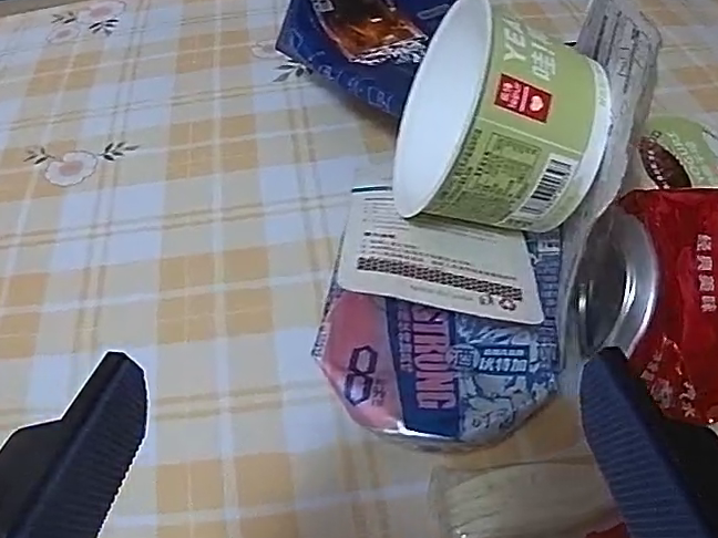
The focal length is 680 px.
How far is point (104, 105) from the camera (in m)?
0.399
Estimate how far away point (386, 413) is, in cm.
21.5
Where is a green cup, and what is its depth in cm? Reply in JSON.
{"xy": [508, 115], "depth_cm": 21.3}
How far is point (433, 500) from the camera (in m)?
0.214
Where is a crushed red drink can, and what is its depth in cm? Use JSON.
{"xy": [662, 266], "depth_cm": 21.9}
